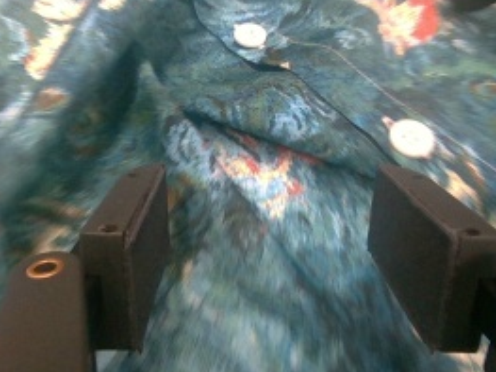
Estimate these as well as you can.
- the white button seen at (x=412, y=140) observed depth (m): 0.13
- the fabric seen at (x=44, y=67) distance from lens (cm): 15
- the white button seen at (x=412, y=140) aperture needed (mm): 15
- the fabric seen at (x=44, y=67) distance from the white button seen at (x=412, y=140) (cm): 13
